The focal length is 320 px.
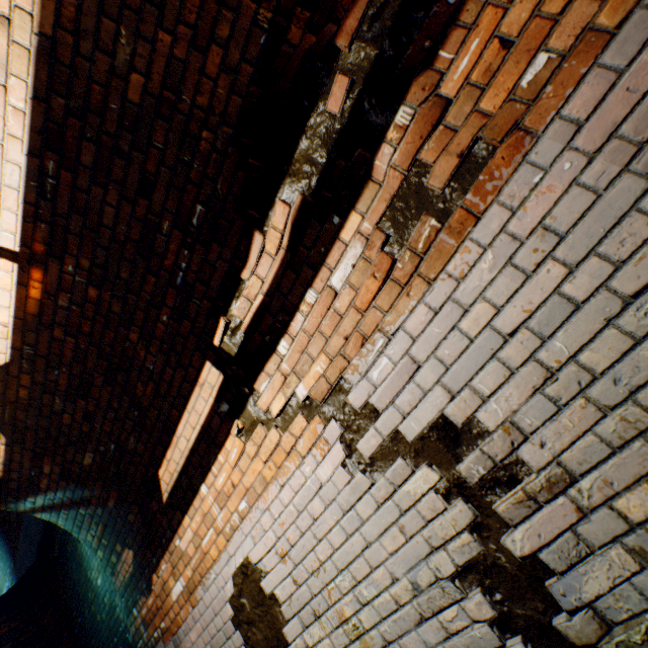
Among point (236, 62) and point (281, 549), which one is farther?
point (281, 549)

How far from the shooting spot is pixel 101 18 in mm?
1673

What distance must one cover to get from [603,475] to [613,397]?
27cm

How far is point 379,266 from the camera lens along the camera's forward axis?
4.92 ft

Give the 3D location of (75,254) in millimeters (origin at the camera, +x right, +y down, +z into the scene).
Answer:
(-1738, -485, 2266)

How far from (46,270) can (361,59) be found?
2.46m

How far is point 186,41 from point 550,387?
2352mm

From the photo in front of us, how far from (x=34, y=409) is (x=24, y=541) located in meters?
8.70

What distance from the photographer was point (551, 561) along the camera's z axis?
116 centimetres

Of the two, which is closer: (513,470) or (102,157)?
(513,470)

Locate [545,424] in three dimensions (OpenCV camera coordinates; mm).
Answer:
(802, 365, 1175)

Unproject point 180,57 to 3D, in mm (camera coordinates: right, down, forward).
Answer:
(-763, -1421, 1726)

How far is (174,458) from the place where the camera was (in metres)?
2.75

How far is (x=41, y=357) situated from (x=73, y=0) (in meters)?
2.42

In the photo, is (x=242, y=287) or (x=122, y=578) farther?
(x=122, y=578)

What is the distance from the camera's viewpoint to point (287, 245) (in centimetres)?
183

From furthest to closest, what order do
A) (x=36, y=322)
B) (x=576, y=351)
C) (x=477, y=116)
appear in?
(x=36, y=322) > (x=477, y=116) > (x=576, y=351)

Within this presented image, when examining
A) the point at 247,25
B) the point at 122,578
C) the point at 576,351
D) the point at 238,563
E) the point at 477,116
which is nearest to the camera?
the point at 576,351

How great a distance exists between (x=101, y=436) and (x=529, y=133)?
150 inches

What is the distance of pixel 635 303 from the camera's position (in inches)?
39.9

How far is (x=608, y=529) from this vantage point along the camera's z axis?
42.6 inches

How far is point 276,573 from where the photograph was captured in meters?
2.08

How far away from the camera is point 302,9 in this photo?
153 cm
